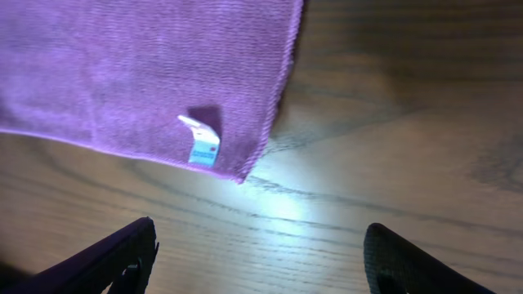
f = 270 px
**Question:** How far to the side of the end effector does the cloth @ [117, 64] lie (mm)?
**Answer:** 98 mm to the left to line up with the cloth @ [117, 64].

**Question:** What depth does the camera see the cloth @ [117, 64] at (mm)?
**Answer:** It's about 180 mm away.

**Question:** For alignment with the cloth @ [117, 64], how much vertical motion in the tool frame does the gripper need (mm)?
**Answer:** I'd say 47 mm up.

